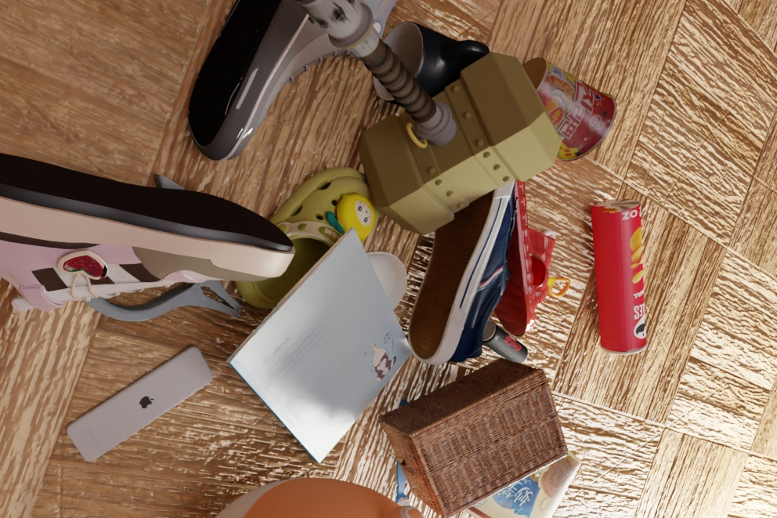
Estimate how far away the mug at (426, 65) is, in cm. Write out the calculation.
Edge pixels: (389, 47), (488, 48)
Physical span across the line of sight ≈ 10.6 cm
Span in the image = √((488 − 389)² + (48 − 47)²) = 99 px
Focal length ≈ 720 px
Distance from the camera = focal length × physical span ÷ span in the image = 720 × 10.6 ÷ 99 = 77.1 cm
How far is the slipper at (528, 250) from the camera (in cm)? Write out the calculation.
Edge pixels: (524, 183), (501, 324)
Physical span across the line of sight ≈ 18.0 cm
Span in the image = √((524 − 501)² + (324 − 183)²) = 143 px
Distance from the camera = focal length × physical span ÷ span in the image = 720 × 18.0 ÷ 143 = 90.6 cm
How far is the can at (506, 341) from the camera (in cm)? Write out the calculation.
Edge pixels: (484, 330), (526, 360)
Physical span across the line of sight ≈ 6.9 cm
Span in the image = √((526 − 484)² + (360 − 330)²) = 52 px
Distance from the camera = focal length × physical span ÷ span in the image = 720 × 6.9 ÷ 52 = 95.5 cm
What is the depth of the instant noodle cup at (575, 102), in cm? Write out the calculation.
Edge pixels: (539, 57), (578, 158)
Physical span across the line of sight ≈ 13.5 cm
Span in the image = √((578 − 539)² + (158 − 57)²) = 108 px
Distance from the camera = focal length × physical span ÷ span in the image = 720 × 13.5 ÷ 108 = 90.0 cm
